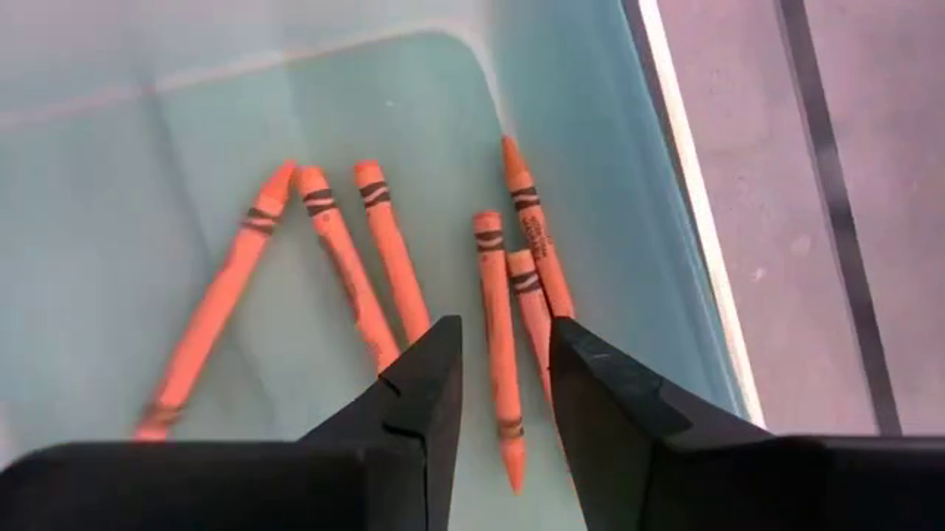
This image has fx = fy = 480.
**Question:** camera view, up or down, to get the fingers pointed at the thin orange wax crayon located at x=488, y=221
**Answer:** up

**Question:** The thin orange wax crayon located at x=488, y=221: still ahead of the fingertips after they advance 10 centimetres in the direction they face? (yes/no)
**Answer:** no

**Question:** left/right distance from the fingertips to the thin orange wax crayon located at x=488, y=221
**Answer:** 0.4 centimetres to the left

